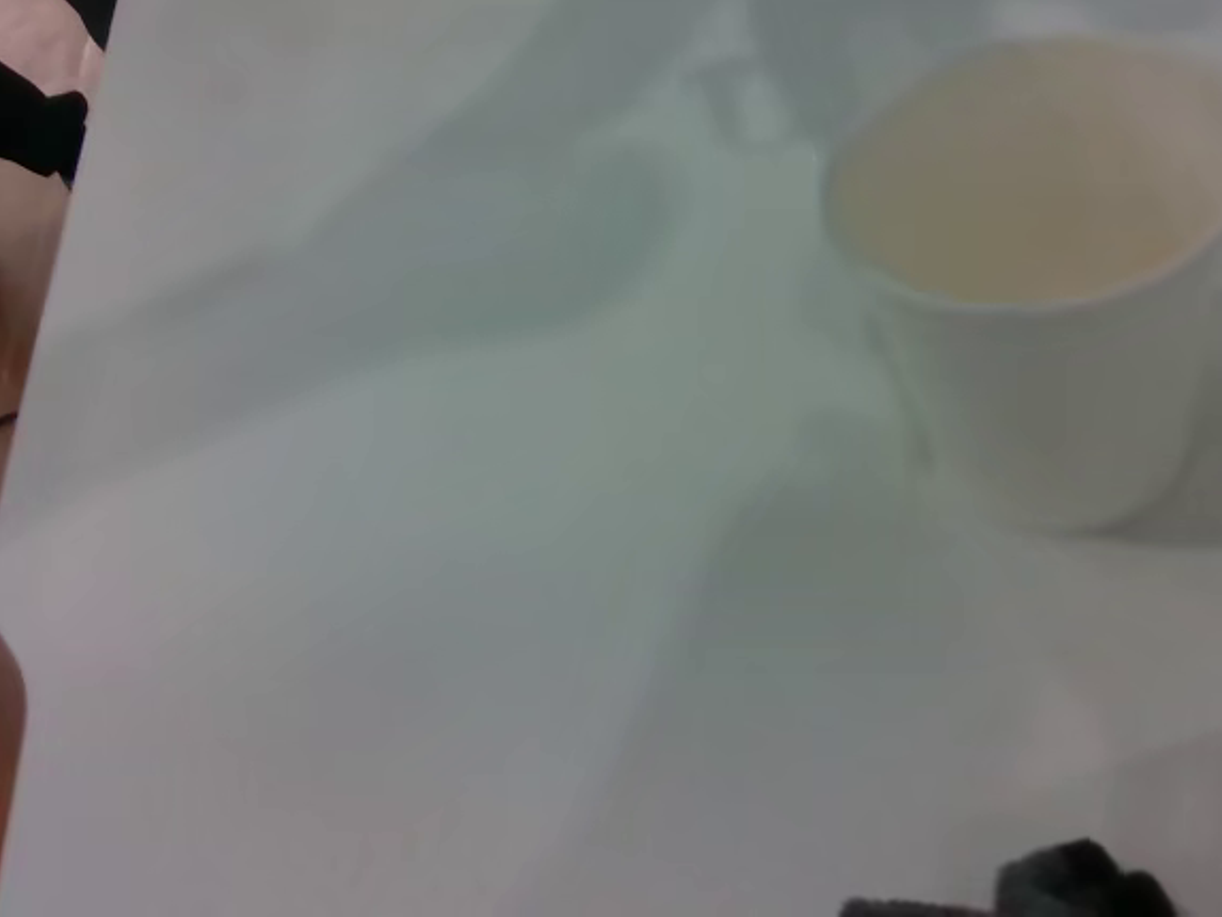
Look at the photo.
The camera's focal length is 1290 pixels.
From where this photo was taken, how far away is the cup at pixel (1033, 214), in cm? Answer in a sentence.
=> The cup at pixel (1033, 214) is at a depth of 27.3 centimetres.
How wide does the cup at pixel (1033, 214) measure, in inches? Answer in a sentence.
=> To fit around the cup at pixel (1033, 214), the fingers should spread 2.7 inches.
